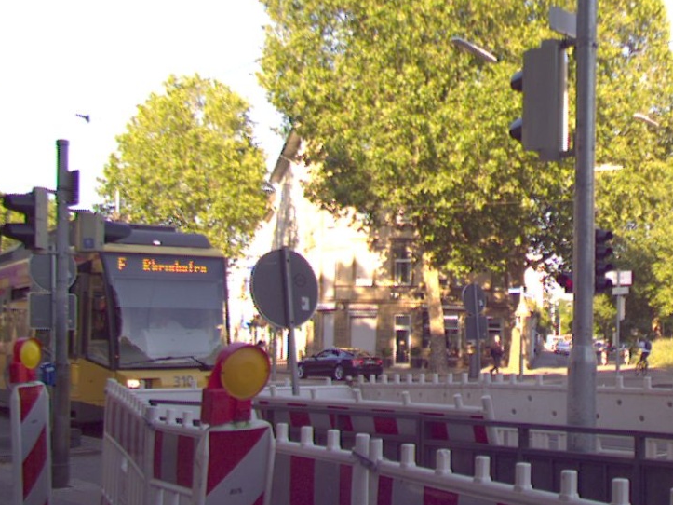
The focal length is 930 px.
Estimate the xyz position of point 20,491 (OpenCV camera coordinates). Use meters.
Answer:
(-2.95, 2.24, 9.52)

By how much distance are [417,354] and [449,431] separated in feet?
157

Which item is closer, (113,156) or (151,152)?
(151,152)

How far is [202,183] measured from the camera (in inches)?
2345

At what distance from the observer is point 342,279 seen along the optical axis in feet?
179

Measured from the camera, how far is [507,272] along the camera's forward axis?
49.1 metres

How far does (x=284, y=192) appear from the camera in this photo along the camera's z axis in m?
79.9

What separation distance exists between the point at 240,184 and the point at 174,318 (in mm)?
43241

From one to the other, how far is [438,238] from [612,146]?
9.58 meters

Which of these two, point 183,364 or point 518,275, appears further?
point 518,275

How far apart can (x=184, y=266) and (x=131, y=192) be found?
48392 millimetres

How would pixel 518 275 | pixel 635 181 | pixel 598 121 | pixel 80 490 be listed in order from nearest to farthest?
1. pixel 598 121
2. pixel 80 490
3. pixel 635 181
4. pixel 518 275

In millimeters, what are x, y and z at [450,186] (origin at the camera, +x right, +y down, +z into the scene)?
(4113, -2324, 33564)

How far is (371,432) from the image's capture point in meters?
5.63

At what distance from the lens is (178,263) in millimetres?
16291

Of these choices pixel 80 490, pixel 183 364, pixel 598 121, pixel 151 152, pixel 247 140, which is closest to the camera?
pixel 598 121

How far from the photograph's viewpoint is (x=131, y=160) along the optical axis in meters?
65.3

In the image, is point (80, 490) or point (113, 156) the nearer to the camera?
point (80, 490)

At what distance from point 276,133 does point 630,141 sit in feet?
60.7

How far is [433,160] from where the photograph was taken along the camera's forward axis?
35873 mm

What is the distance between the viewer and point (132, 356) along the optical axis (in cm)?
1545

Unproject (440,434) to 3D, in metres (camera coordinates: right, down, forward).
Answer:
(0.58, 1.00, 5.19)

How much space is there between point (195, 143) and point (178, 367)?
46.5 metres
